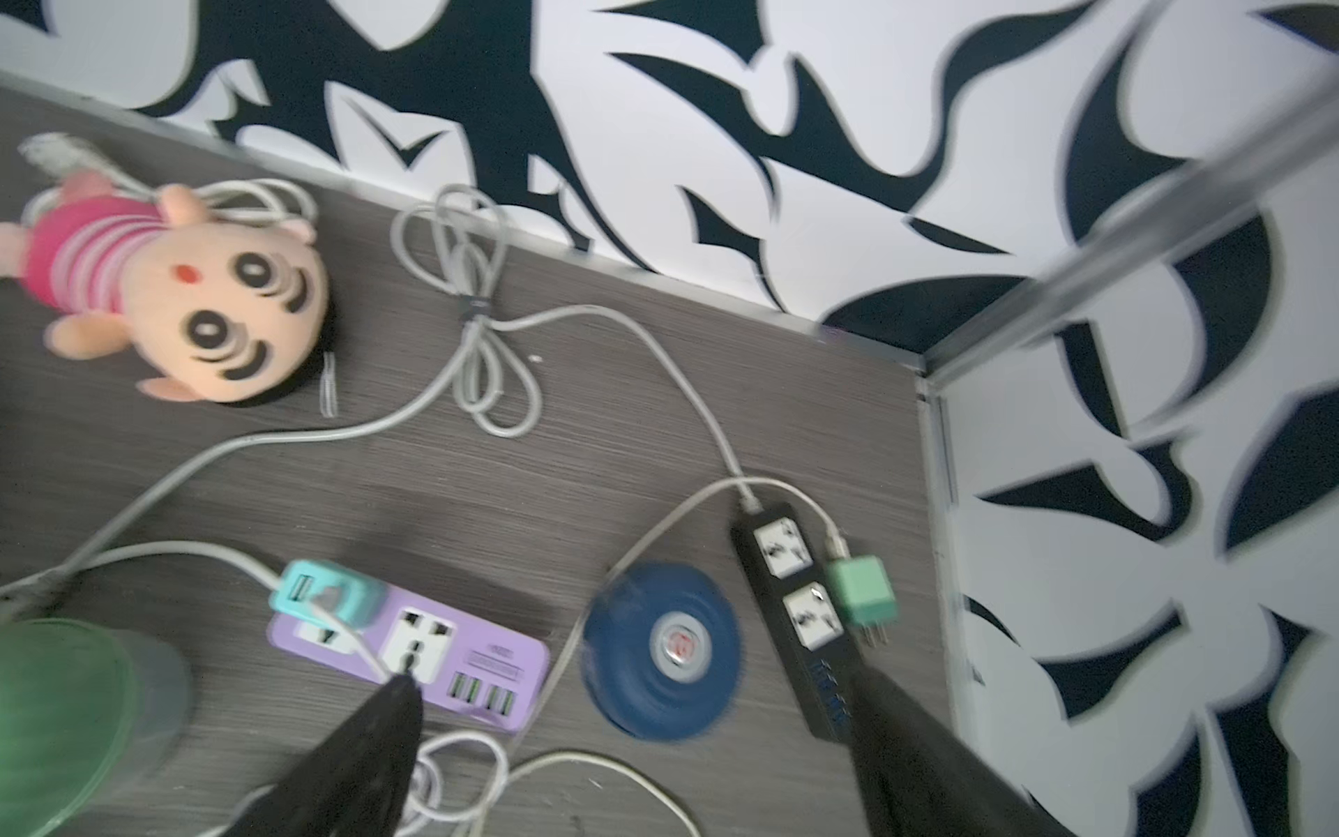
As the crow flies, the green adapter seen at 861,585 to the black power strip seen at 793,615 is 7.1 cm.
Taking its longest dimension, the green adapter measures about 7.1 cm.
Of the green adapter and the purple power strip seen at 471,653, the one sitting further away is the green adapter.
